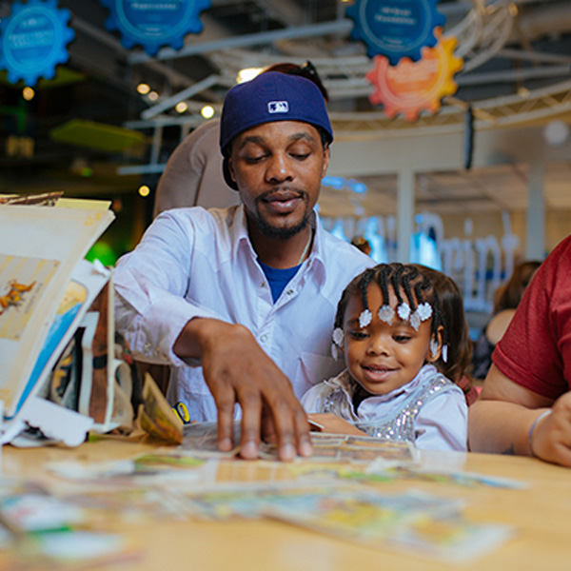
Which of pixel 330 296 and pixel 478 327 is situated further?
pixel 478 327

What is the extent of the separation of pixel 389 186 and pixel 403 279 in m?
7.17

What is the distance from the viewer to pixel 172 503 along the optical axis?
567 mm

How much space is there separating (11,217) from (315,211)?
101cm

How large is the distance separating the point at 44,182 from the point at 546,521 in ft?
30.7

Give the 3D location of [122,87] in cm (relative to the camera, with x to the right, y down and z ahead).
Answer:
(-180, -219, 745)

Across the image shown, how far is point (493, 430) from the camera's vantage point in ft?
3.54

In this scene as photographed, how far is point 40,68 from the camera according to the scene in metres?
4.53

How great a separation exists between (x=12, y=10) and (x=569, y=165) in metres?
5.87

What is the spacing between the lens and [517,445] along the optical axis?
1.01m

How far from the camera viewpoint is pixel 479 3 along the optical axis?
5320 millimetres

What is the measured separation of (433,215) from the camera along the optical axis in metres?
8.35

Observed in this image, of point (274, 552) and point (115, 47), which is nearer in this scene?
point (274, 552)

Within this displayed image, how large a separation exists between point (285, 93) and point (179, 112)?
4.98 m

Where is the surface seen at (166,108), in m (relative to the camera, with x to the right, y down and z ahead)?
(-1.19, -1.77, 6.72)

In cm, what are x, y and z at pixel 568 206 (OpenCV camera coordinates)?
(351, -98, 836)

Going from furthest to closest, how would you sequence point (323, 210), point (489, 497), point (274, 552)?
point (323, 210), point (489, 497), point (274, 552)

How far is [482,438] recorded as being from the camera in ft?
3.65

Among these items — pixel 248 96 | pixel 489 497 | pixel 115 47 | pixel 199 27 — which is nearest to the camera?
pixel 489 497

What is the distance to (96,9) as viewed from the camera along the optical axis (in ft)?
21.5

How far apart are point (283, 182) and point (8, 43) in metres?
3.99

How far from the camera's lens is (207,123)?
2119 mm

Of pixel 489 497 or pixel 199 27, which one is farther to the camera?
pixel 199 27
